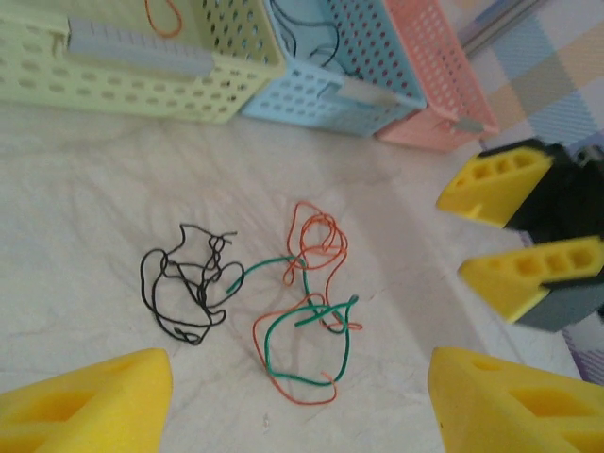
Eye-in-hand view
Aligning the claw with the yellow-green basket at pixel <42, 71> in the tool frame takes 144 millimetres to the left and 61 millimetres up.
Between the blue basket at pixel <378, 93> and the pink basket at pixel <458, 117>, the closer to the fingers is the blue basket.
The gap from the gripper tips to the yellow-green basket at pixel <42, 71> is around 223 millimetres.
